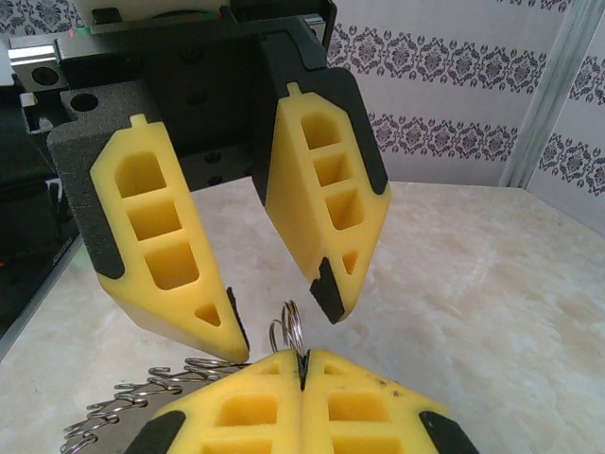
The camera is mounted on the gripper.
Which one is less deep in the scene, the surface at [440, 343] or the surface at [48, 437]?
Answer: the surface at [48, 437]
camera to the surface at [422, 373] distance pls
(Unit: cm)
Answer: 28.4 cm
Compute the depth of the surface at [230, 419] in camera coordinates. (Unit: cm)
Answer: 7.1 cm
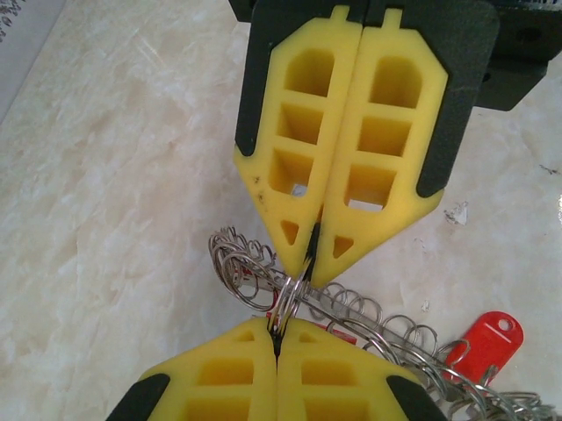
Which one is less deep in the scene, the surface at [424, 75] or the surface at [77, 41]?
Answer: the surface at [424, 75]
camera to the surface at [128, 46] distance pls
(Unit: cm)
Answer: 46.6 cm
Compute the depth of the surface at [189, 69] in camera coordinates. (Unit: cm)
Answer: 39.3 cm
